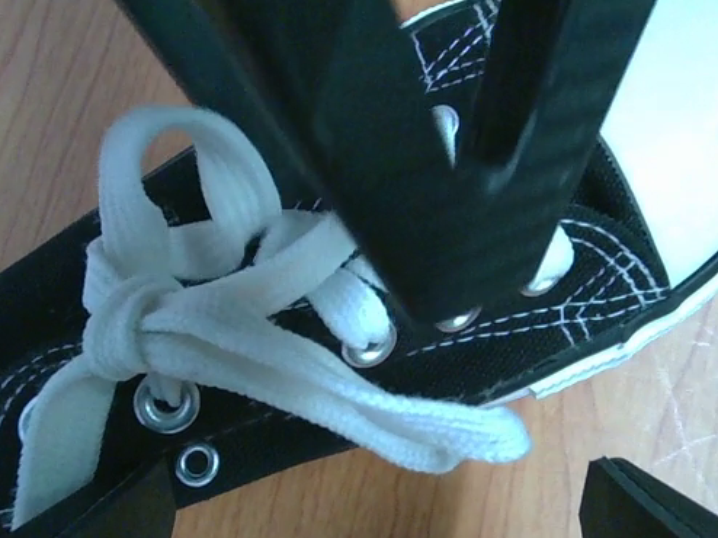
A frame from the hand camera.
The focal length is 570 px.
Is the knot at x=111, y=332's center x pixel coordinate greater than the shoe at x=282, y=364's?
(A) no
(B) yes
(A)
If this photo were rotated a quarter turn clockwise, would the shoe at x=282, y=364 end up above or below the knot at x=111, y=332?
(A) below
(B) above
(A)
